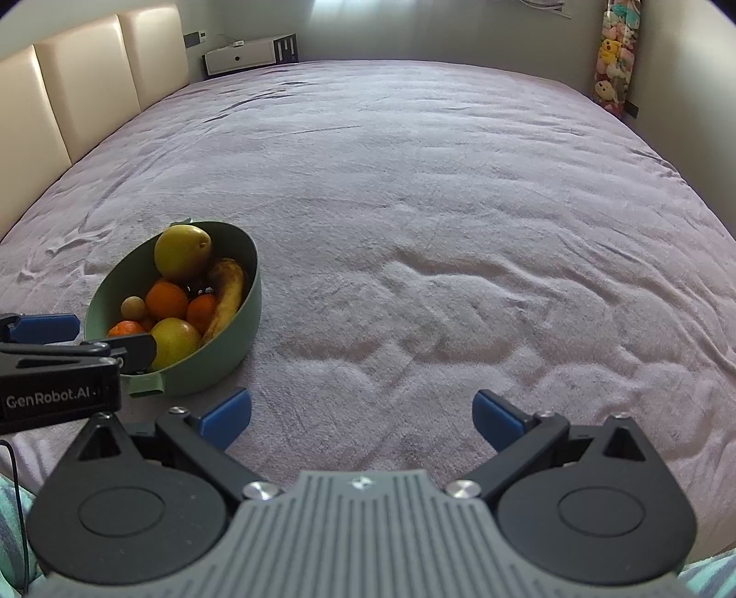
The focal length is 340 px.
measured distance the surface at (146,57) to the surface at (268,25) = 1.020 meters
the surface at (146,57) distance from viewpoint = 0.982 meters
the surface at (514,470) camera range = 0.063 meters
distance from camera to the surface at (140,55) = 0.945 meters
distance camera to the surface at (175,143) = 0.728 meters
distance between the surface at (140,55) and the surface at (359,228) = 1.476 meters
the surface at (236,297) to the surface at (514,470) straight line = 0.276 meters
